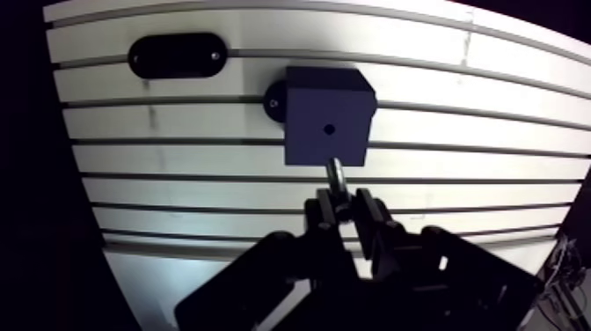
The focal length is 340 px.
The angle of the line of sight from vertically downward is 32 deg.
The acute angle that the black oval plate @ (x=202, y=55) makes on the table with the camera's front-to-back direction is 82 deg.
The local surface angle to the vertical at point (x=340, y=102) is 89 deg.
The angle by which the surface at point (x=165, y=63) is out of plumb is 84 deg.
